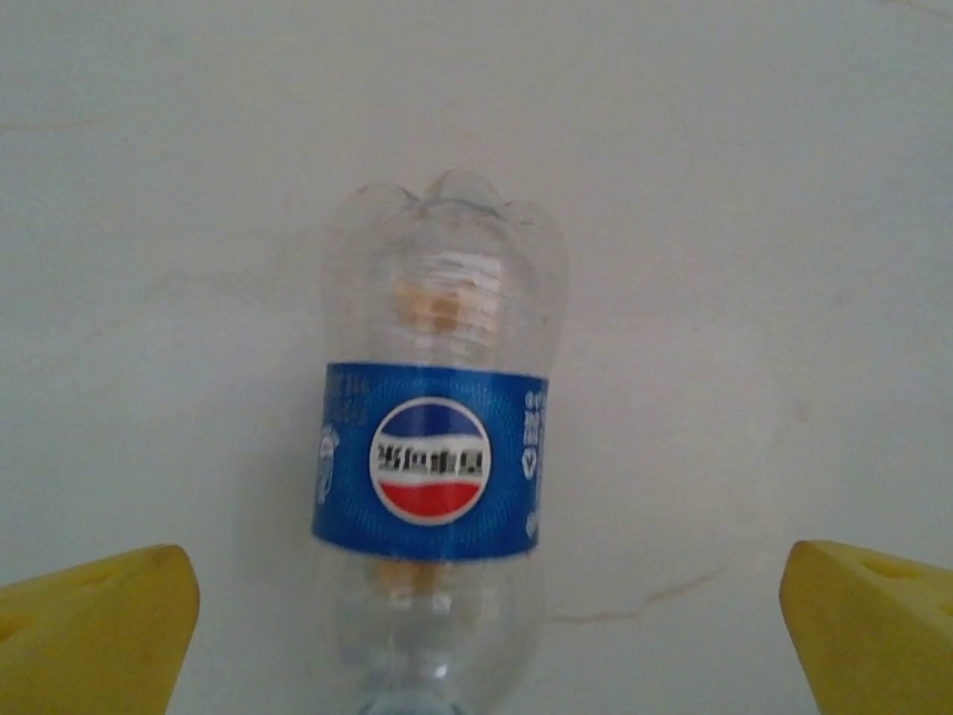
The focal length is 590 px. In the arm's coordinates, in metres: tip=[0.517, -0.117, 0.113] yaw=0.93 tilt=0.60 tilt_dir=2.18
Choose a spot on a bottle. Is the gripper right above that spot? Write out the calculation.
Bottle: at (444, 286)
Spot straight below the gripper: (454, 537)
Offset right in the picture ≈ -0.002 m
Offset up in the picture ≈ 0.053 m
Picture right, in the arm's axes = (cos(yaw), sin(yaw)) = (cos(0.93), sin(0.93)) = (0.598, 0.802)
Picture up, in the arm's axes = (-sin(yaw), cos(yaw)) = (-0.802, 0.598)
Move = offset right × picture right + offset up × picture up = -0.002 × (0.598, 0.802) + 0.053 × (-0.802, 0.598) = (-0.044, 0.030) m
New position = tip + move = (0.517, -0.117) + (-0.044, 0.030) = (0.473, -0.087) m
Distance to move = √((-0.044)² + 0.030²) = 0.053 m
Lined up (within 0.02 m)? 0.053 ≥ 0.02, so no
